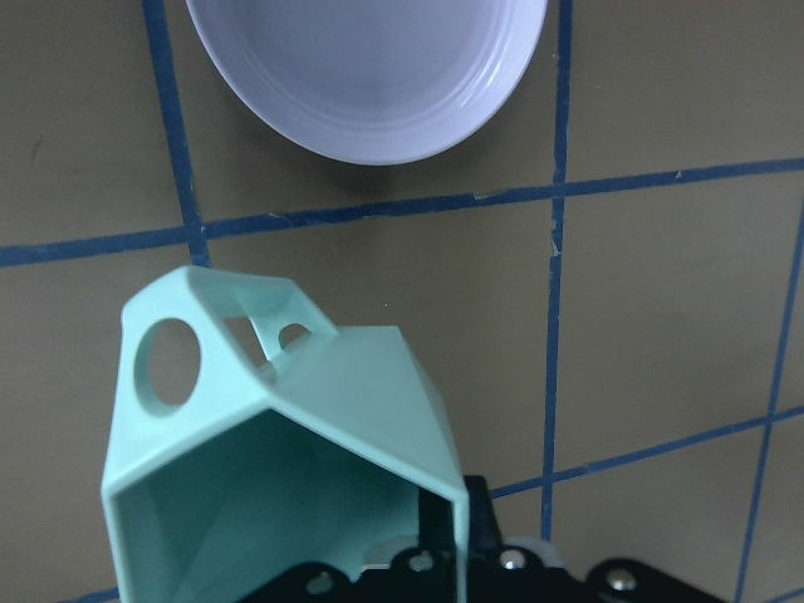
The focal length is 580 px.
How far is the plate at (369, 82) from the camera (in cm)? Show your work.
Actual size ≈ 16.4 cm
Opposite edges: (228, 82), (518, 82)
Size in the image = 518 − 228 = 290 px
Depth = focal length × actual size / size in the image = 580 × 16.4 / 290 = 32.8 cm
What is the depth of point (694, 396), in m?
0.51
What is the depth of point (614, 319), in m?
0.46
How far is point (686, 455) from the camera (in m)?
0.53
